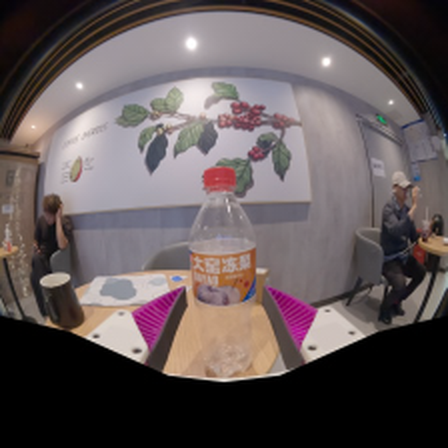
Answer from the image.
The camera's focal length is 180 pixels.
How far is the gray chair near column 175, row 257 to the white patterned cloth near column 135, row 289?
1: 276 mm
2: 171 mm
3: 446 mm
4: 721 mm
4
